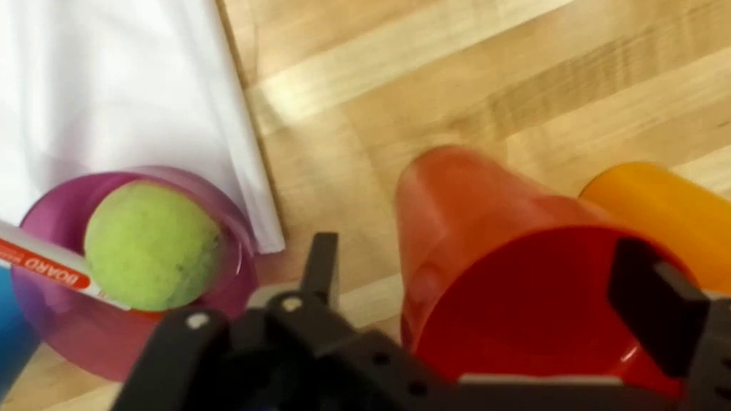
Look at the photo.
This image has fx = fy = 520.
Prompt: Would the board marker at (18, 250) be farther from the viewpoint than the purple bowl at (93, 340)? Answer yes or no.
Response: No

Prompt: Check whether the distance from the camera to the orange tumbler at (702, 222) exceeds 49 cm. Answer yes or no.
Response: No

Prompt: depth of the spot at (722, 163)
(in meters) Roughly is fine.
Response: 0.28 m

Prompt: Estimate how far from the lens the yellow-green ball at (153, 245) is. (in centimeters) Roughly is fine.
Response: 23 cm

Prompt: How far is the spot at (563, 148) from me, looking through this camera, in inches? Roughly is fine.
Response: 11 in

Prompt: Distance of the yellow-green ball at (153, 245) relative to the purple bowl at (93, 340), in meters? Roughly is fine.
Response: 0.09 m

